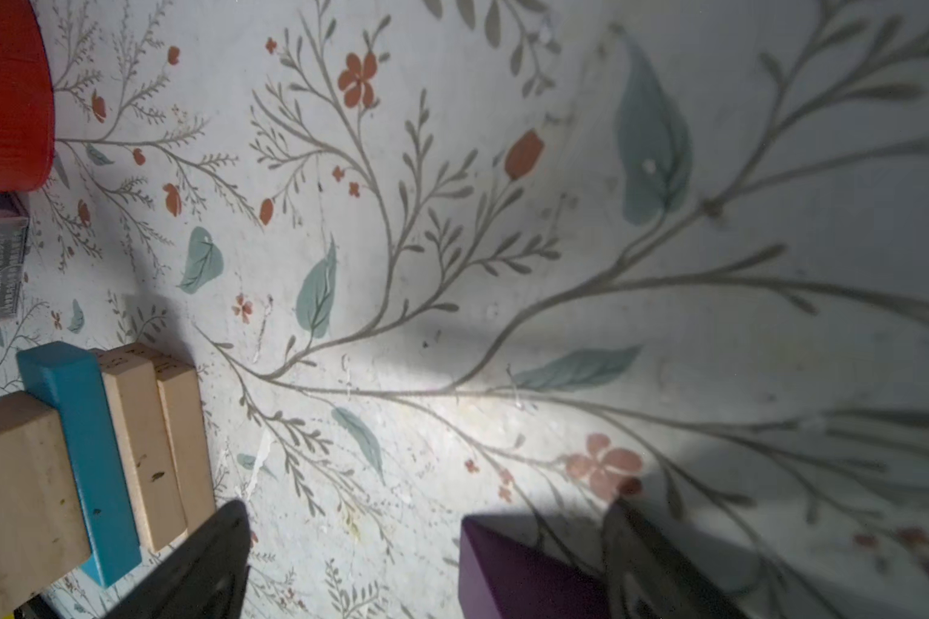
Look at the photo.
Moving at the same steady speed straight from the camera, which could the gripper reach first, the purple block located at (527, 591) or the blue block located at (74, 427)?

the purple block

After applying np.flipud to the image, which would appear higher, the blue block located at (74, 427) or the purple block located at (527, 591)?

the purple block

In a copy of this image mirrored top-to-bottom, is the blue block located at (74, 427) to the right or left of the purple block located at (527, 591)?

left

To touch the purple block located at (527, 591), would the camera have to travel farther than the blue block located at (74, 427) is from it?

no

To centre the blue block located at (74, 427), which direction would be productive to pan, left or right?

left

